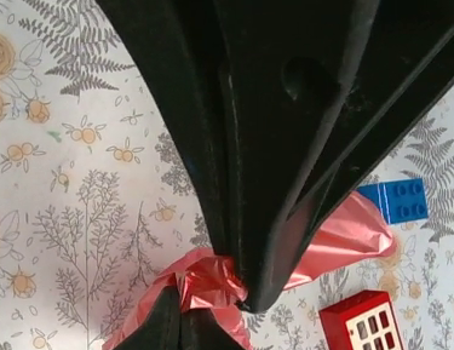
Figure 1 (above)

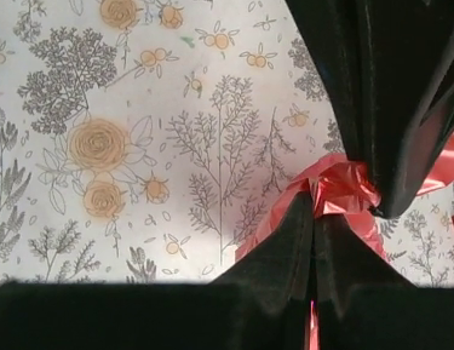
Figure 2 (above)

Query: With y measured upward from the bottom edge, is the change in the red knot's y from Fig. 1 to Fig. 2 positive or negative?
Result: positive
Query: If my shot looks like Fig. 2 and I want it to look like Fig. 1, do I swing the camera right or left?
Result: right
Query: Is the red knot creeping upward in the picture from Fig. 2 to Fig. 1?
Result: no
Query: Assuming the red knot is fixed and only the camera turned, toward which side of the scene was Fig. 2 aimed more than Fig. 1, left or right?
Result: left
